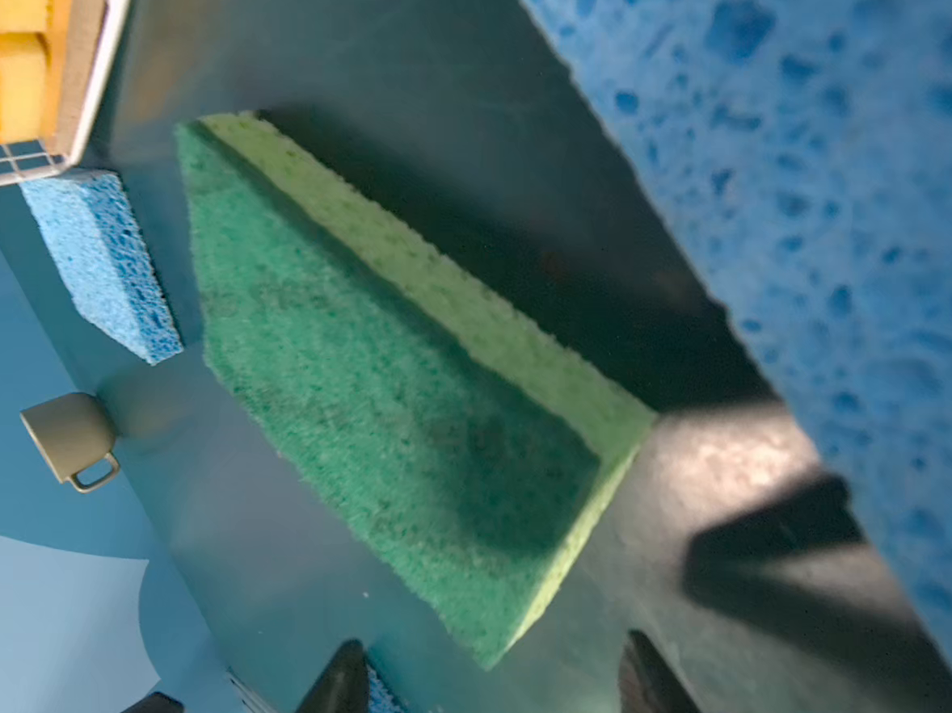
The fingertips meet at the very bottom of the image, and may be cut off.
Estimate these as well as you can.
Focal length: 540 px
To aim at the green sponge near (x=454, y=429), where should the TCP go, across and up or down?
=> Left 0.2 in / up 1.5 in
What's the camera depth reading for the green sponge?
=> Roughly 3.6 in
